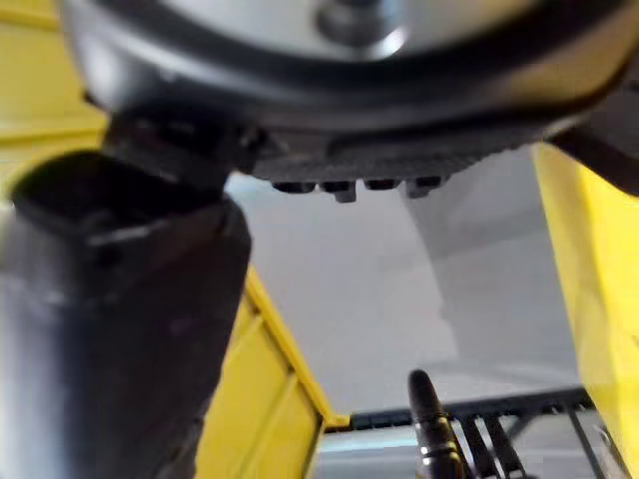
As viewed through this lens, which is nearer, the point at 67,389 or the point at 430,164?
the point at 67,389

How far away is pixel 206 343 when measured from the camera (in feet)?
0.205

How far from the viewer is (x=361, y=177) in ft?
0.255

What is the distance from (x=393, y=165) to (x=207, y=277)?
46 mm

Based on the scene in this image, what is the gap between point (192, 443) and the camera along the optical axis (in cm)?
7.1

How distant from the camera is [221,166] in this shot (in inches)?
2.18

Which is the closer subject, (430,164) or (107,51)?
(107,51)

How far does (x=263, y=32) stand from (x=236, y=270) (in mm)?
43

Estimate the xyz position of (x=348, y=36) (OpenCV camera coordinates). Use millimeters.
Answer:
(3, -30, 43)

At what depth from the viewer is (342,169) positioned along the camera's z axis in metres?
0.071

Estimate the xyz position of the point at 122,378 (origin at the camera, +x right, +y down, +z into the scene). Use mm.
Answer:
(-32, 21, 48)

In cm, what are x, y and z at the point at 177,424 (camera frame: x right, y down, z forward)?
(-3.1, 3.7, 6.2)

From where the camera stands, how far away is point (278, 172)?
0.071 m

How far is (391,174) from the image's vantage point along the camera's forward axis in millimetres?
75

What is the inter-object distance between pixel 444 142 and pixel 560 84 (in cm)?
1.9

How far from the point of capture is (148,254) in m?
0.045

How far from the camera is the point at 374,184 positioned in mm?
103

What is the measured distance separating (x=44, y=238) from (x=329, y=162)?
49 mm

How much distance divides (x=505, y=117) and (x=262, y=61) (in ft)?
0.134
